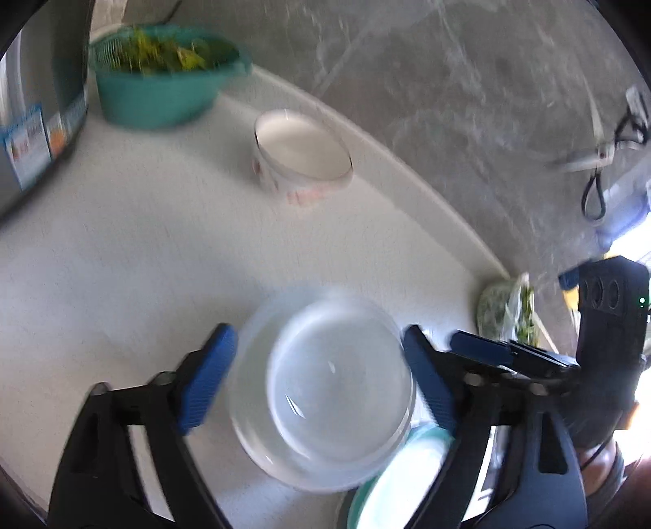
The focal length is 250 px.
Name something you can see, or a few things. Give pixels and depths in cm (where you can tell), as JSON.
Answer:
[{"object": "clear glass bowls", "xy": [325, 383]}, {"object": "teal colander", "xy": [162, 81], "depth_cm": 17.8}, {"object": "white tabletop", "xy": [121, 228], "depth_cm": 21.5}]

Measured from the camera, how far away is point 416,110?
32.7 cm

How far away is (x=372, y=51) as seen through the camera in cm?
26.7

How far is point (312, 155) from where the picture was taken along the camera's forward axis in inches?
12.35

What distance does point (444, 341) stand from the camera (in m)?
0.392

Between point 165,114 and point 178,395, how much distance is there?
1.084 ft

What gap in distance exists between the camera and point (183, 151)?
291mm

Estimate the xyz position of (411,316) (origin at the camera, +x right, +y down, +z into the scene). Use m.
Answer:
(0.142, 0.082, 0.376)

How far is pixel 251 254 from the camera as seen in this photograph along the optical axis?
11.39 inches

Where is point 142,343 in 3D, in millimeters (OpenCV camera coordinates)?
(-176, 77, 191)

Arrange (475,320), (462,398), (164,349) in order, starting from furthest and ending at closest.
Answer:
(475,320), (164,349), (462,398)

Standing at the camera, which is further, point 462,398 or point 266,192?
point 266,192

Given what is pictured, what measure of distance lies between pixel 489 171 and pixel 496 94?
0.147 m

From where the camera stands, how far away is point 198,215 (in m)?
0.273

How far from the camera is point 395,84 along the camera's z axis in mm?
303

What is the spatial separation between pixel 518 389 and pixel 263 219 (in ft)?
1.021

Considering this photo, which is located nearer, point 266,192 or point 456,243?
point 266,192

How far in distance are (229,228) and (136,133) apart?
21.8 cm
